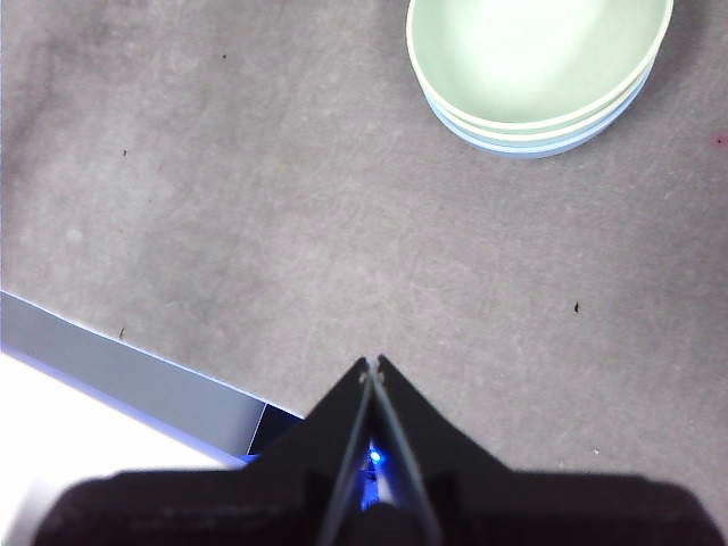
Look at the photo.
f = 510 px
**Which is nearer in depth, point (77, 118) or point (630, 225)?**
Point (630, 225).

**Find the distance between point (321, 21) and the camera.**
About 415 millimetres.

**i need the depth for point (237, 316)**
About 391 millimetres.

**Tell me how far into the scene point (58, 272) sits, measured from the camera.**
About 449 millimetres.

